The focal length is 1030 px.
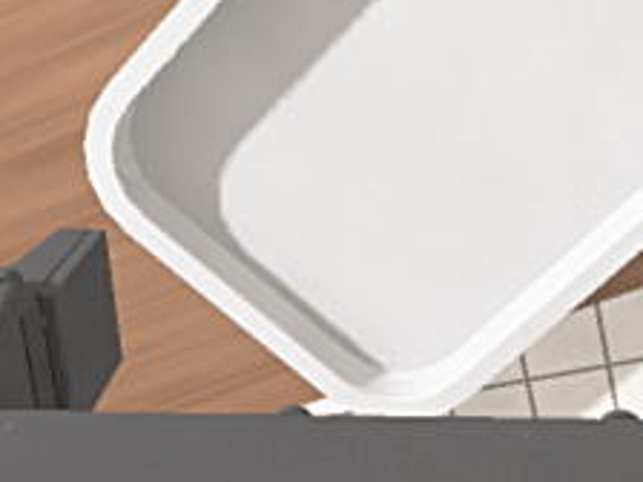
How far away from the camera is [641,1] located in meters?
0.245

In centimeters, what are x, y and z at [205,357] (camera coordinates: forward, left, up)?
(30.6, 3.3, -3.4)

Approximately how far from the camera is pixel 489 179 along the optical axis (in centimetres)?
26.9

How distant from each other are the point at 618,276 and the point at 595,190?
0.092ft

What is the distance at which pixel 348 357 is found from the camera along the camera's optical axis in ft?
0.963

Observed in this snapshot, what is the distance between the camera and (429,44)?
0.257 meters

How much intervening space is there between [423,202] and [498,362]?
4.7 centimetres

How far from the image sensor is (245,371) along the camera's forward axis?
30.6 centimetres

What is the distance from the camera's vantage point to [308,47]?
10.28 inches

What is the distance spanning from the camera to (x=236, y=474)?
0.097m

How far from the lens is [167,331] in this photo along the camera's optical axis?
30.4cm

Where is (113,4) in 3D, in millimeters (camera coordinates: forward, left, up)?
(267, 52, 60)

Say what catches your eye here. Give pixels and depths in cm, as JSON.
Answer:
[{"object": "tray", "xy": [463, 61], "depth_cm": 25.7}]
